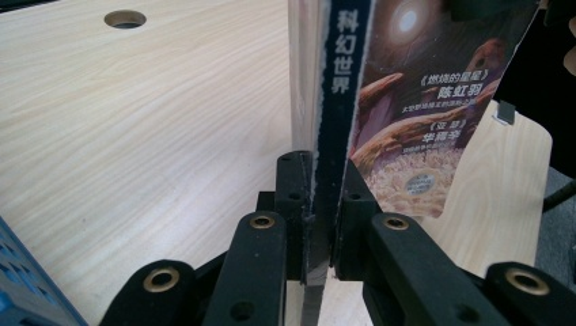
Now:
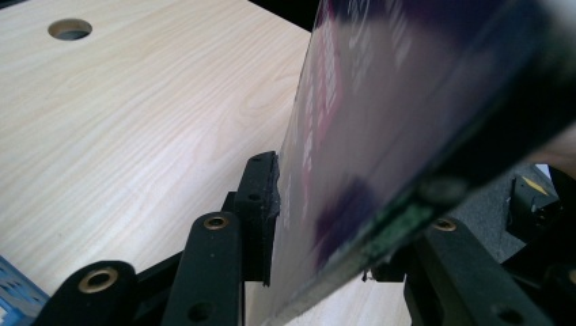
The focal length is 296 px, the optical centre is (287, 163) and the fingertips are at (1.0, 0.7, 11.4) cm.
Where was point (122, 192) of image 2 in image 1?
[158, 180]
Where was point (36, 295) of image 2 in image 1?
[44, 286]
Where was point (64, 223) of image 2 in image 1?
[90, 208]
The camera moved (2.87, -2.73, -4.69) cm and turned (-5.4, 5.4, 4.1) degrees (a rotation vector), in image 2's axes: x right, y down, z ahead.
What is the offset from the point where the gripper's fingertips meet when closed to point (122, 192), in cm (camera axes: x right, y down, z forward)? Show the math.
In image 1: (158, 180)
Lens distortion: small
With the camera's turn undone = (158, 180) rotated by (5.4, -5.4, -4.1) degrees = (124, 163)
Disparity in y = 163 - 192 = -29 px
Pixels from centre = 163 - 163 = 0 px
Depth = (focal length · move down - pixels from centre · move ahead) / disparity = (296 · (-2.73) - 0 · (-4.69)) / (-29) = (-808.08 - 0) / (-29) = -808.08 / (-29) = 27.9 cm
Right of the camera ≈ -15.7 cm
Down from the camera ≈ 2.7 cm
From the fingertips = (right, down, depth) - fingertips = (-15.7, 2.7, 27.9) - (1.0, 0.7, 11.4) = (-16.7, 2.0, 16.5) cm
Between the fingers? no
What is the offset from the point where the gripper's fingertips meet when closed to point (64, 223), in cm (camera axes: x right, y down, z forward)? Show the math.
In image 1: (90, 208)
Lens distortion: small
With the camera's turn undone = (90, 208) rotated by (5.4, -5.4, -4.1) degrees = (53, 198)
Disparity in y = 198 - 223 = -25 px
Pixels from centre = 198 - 163 = 35 px
Depth = (focal length · move down - pixels from centre · move ahead) / disparity = (296 · (-2.73) - 35 · (-4.69)) / (-25) = (-808.08 - (-164.15)) / (-25) = -643.93 / (-25) = 25.8 cm
Right of the camera ≈ -19.7 cm
Down from the camera ≈ 5.3 cm
From the fingertips = (right, down, depth) - fingertips = (-19.7, 5.3, 25.8) - (1.0, 0.7, 11.4) = (-20.7, 4.6, 14.4) cm
Between the fingers? no
